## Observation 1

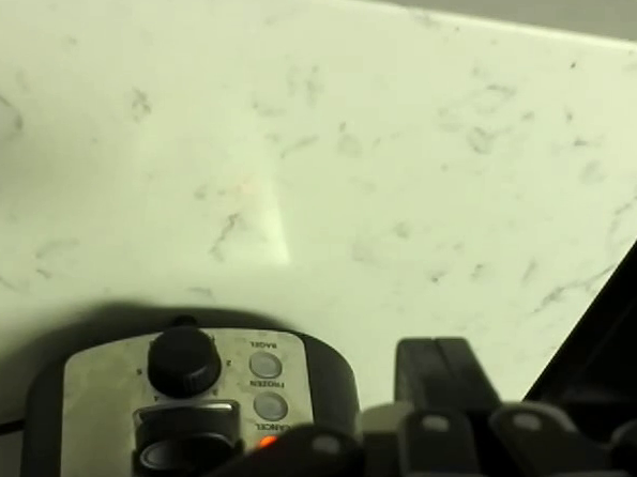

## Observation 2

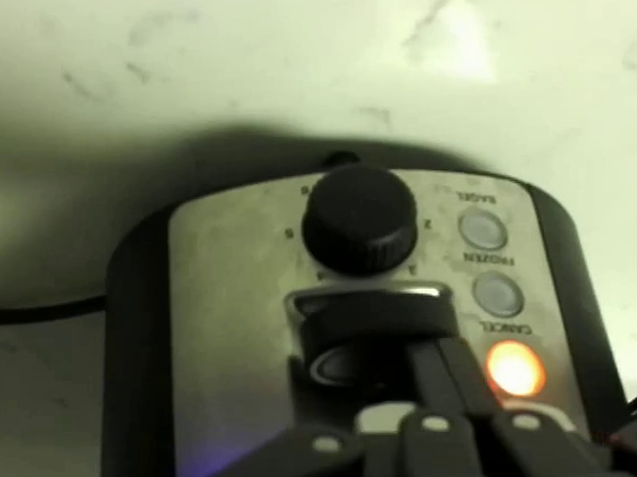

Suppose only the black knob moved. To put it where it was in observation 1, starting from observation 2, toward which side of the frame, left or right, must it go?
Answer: Left
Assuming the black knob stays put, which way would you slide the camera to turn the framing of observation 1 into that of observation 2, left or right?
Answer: Left
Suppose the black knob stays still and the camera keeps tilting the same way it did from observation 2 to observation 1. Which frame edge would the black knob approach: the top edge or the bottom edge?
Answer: The bottom edge
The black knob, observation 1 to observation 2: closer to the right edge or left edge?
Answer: Right edge
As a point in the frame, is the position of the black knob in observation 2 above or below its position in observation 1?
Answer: Above
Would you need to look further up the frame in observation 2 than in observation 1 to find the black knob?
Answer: Yes
